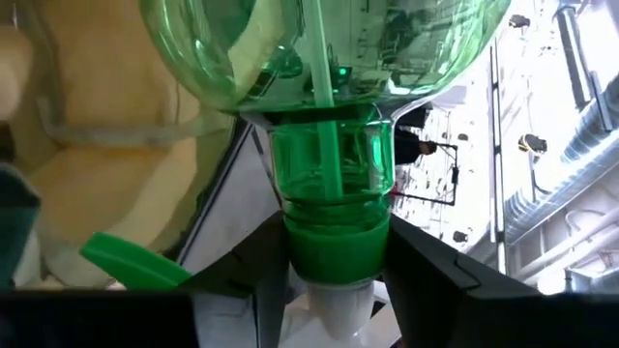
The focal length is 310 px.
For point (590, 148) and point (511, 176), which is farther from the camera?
point (511, 176)

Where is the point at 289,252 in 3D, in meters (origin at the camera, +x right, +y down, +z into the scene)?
(-0.005, 0.024, 0.092)

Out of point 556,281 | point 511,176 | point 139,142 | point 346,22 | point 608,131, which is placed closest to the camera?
point 346,22

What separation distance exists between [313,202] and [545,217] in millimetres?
4055

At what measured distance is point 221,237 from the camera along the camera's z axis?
227.7 centimetres

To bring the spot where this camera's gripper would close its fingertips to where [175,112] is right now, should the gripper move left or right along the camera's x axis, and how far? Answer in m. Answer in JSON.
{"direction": "left", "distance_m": 0.078}

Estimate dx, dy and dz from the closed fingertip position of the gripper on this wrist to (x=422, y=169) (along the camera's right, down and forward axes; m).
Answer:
(1.307, -0.050, 3.486)

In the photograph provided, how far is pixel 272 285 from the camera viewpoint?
0.07m

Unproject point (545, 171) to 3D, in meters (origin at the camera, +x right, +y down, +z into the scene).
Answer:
(2.469, -0.008, 3.224)

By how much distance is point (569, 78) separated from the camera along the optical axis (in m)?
3.12

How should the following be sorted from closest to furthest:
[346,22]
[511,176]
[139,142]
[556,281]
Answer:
1. [346,22]
2. [139,142]
3. [556,281]
4. [511,176]

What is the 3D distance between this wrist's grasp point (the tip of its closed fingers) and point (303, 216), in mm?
27

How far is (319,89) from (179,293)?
5.4 centimetres

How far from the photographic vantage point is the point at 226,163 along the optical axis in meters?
0.40

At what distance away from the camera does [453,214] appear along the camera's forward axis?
3535 mm

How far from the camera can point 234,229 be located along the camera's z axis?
8.016 ft

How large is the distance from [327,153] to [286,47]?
2.7 cm

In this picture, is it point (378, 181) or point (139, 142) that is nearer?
point (378, 181)

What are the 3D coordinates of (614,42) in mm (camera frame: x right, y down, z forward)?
(2832, -1200, 2872)

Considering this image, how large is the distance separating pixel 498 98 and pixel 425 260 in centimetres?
427.7

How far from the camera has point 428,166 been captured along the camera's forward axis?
3595 millimetres

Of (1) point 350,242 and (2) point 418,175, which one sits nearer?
(1) point 350,242

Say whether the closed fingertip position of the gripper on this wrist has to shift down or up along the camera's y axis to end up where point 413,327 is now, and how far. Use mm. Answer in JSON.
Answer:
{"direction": "down", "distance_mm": 20}

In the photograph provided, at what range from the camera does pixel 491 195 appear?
3595 mm

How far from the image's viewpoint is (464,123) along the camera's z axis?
3685mm

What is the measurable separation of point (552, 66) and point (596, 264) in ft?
6.61

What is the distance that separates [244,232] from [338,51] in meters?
2.66
